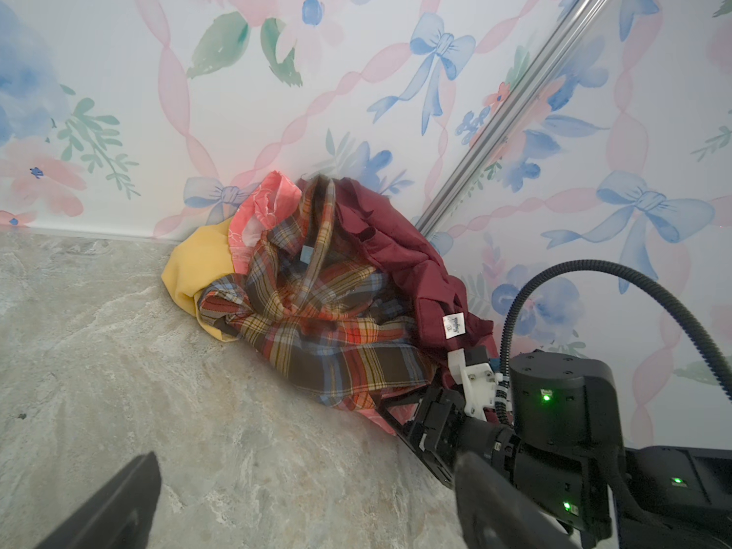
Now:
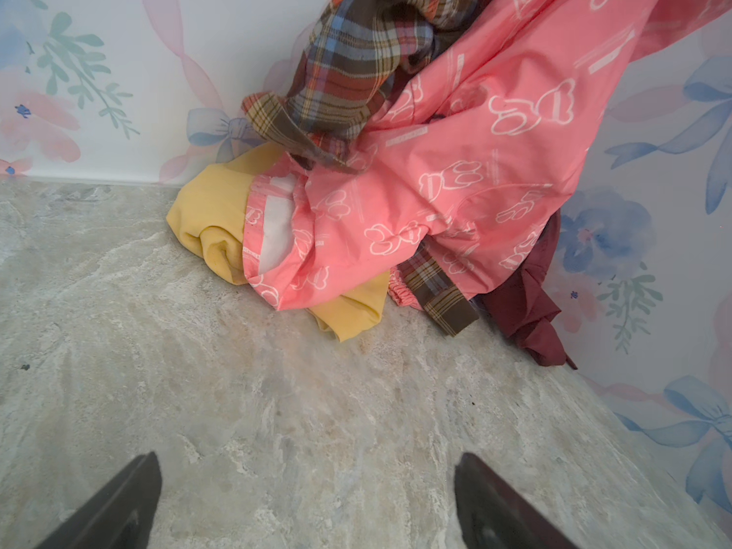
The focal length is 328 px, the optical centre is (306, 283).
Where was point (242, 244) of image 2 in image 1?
[231, 305]
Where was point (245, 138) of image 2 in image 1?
[235, 203]
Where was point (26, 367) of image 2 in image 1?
[22, 416]
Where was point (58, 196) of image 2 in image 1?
[59, 249]
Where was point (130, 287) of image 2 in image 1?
[123, 339]
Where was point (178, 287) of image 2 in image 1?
[168, 340]
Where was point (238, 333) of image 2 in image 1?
[221, 386]
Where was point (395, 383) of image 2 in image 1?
[362, 436]
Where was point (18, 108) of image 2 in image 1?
[33, 170]
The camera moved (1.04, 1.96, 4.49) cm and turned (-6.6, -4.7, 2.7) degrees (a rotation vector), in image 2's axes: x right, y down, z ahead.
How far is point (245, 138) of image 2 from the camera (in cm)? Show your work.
Match in image 1: (235, 203)
Lens distortion: small, but non-square pixels can throw off triangulation
Estimated depth ≈ 48.7 cm
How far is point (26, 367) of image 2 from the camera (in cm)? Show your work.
Match in image 1: (22, 416)
Lens distortion: small, but non-square pixels can throw off triangulation
Estimated depth ≈ 25.2 cm
